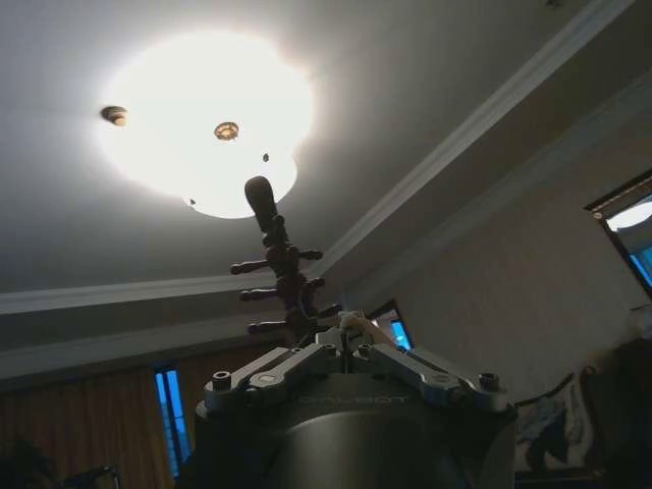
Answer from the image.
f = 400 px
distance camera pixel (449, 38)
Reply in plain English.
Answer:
The depth of pixel (449, 38) is 82.5 inches.
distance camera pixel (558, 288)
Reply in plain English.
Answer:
The depth of pixel (558, 288) is 132.7 inches.
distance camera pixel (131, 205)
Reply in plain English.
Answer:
The depth of pixel (131, 205) is 101.8 inches.
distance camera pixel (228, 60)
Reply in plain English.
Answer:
The depth of pixel (228, 60) is 71.0 inches.
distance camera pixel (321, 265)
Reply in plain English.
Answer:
The depth of pixel (321, 265) is 171.3 inches.
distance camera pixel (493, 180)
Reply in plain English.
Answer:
The depth of pixel (493, 180) is 141.7 inches.
